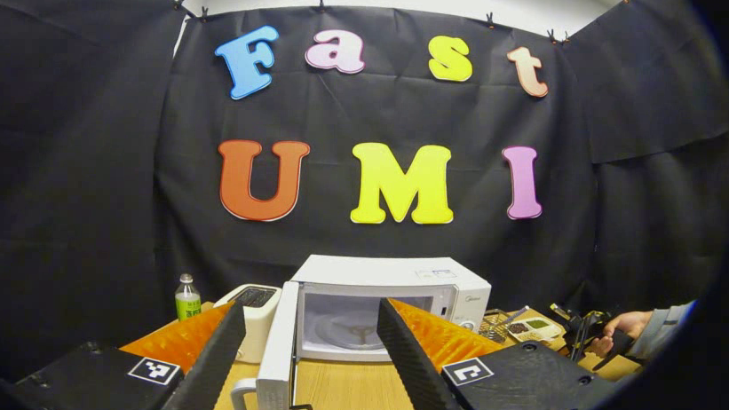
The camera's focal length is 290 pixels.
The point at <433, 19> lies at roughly 1.016 meters from the camera.
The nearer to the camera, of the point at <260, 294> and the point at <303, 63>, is the point at <260, 294>.
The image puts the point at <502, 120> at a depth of 0.987 meters.
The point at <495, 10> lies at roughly 1.076 meters from the camera.
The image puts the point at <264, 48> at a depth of 0.944 meters.
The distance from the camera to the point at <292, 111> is 0.951 meters.
